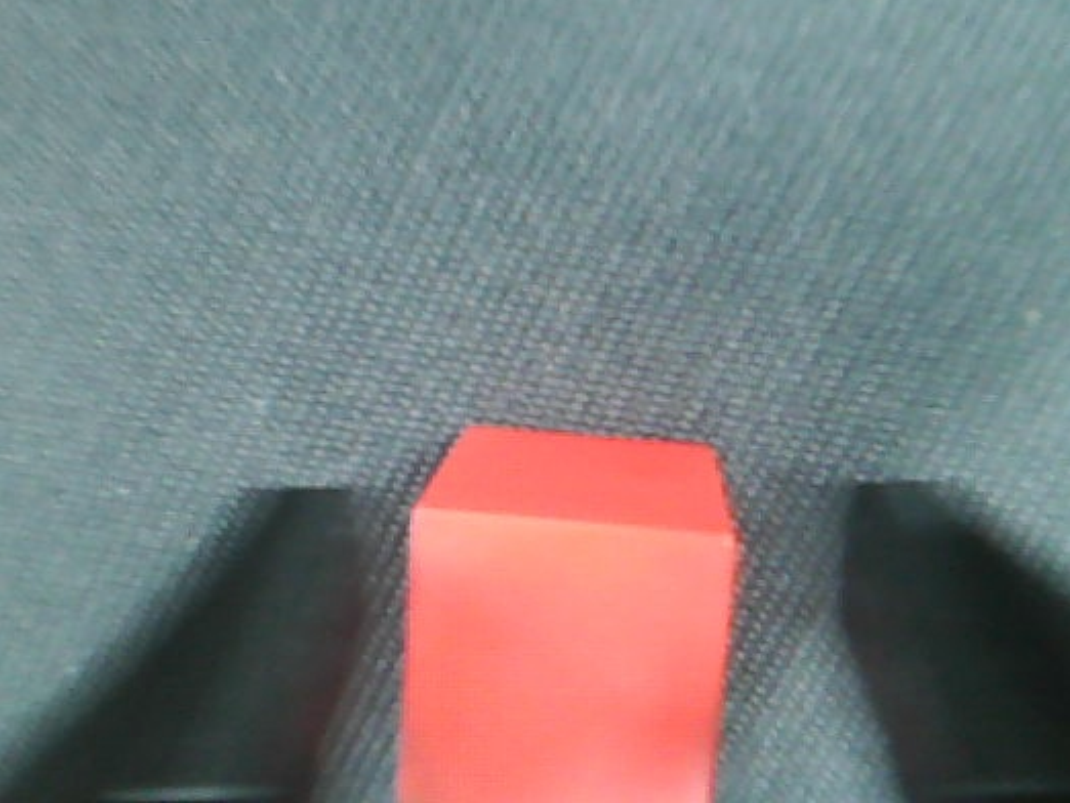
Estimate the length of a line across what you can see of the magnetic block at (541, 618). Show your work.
Actual span: about 3.4 cm
Edges: (406, 612), (730, 628)
Span in pixels = sqrt((730 - 406)^2 + (628 - 612)^2) = 324 px
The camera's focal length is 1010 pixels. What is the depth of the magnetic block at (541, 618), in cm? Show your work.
Distance = focal length * actual span / span in pixels = 1010 * 3.4 / 324 = 10.6 cm
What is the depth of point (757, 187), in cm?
13.2
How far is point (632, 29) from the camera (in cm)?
13.1
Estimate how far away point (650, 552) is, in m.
0.105
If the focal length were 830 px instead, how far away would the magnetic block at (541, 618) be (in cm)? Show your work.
Distance = focal length * actual span / span in pixels = 830 * 3.4 / 324 = 8.7 cm
